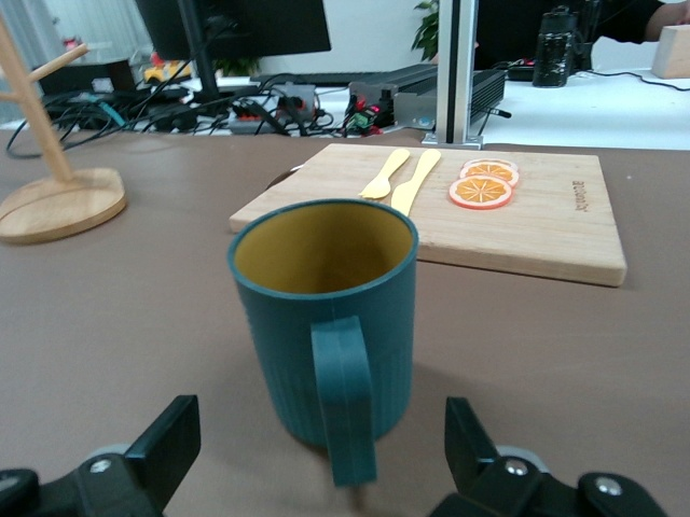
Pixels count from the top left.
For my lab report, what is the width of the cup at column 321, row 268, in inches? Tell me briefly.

It measures about 2.8 in.

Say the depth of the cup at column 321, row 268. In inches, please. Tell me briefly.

Looks like 9.1 in.

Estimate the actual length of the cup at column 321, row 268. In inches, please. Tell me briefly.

That's around 4.7 in.

